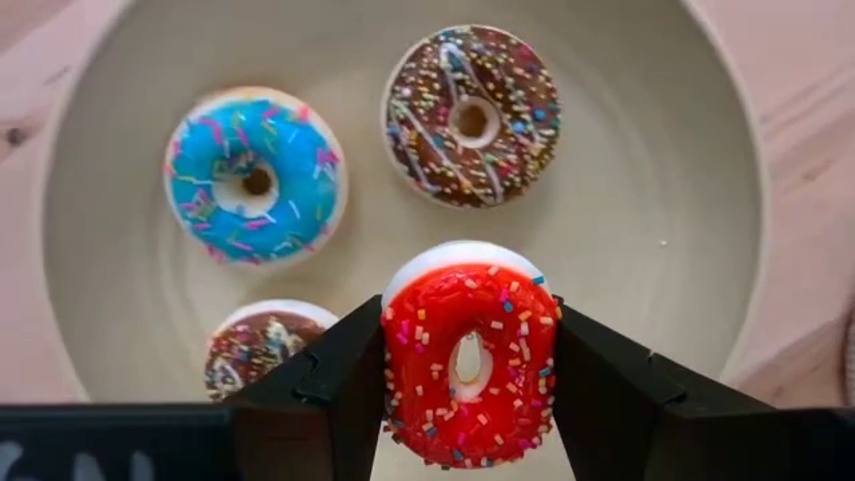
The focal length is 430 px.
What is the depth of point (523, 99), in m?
0.11
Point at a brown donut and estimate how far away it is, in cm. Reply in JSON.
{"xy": [470, 104], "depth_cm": 11.6}
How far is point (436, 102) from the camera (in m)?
0.11
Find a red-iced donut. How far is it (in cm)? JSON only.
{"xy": [470, 287], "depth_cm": 8.2}
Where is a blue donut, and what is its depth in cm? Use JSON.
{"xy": [250, 135], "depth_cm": 10.8}
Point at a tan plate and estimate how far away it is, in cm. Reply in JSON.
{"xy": [636, 221], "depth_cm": 13.7}
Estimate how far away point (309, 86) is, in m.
0.12
